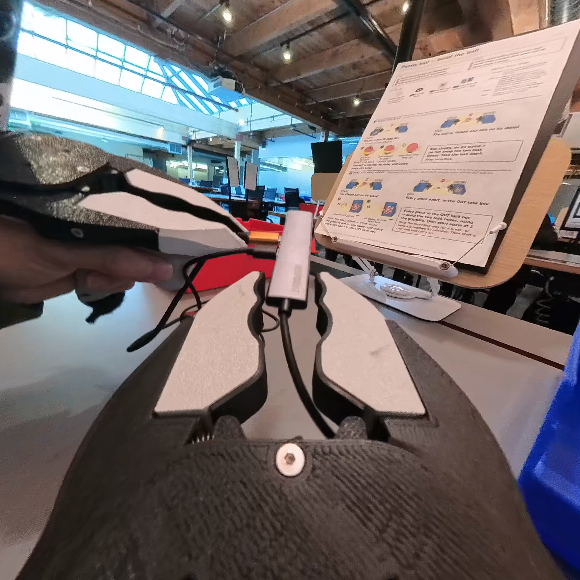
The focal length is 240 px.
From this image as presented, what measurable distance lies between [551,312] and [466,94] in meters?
1.348

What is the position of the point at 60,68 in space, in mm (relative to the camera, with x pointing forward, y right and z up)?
(4734, -4469, 4305)

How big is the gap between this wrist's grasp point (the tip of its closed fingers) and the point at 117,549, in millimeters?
120

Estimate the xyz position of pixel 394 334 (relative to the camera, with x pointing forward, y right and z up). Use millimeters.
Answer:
(87, 37, -16)

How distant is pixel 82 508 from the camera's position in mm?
47

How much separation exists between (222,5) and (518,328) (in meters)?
5.325

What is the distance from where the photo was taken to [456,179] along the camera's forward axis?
15.16 inches

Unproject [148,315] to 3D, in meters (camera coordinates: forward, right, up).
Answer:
(0.333, -0.194, -0.035)

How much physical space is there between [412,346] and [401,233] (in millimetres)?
373

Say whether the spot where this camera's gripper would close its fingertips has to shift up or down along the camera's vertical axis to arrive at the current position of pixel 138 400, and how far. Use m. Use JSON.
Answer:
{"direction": "down", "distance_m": 0.037}

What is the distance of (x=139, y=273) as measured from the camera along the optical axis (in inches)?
6.12

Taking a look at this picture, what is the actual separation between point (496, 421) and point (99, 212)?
34.8 centimetres

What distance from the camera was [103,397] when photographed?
20.1cm

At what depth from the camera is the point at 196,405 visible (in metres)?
0.064

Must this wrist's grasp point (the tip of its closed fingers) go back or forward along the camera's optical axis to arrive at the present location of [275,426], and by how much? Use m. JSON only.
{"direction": "forward", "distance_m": 0.050}

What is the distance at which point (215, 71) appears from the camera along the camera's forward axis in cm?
464.8

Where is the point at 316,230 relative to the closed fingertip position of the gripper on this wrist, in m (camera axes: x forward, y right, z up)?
(0.346, 0.054, 0.113)

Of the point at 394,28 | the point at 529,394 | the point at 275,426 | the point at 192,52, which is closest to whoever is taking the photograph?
the point at 275,426

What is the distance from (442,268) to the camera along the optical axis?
1.158 ft

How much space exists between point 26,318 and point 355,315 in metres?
0.226

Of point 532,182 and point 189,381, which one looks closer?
point 189,381

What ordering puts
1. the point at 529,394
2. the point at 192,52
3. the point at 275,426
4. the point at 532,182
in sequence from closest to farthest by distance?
the point at 275,426 < the point at 529,394 < the point at 532,182 < the point at 192,52

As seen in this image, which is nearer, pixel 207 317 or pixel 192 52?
pixel 207 317

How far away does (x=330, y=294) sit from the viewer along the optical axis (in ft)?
0.353

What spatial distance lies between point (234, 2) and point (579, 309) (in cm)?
552.9

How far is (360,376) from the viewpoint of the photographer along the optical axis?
2.83 inches

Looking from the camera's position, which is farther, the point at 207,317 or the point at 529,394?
the point at 529,394
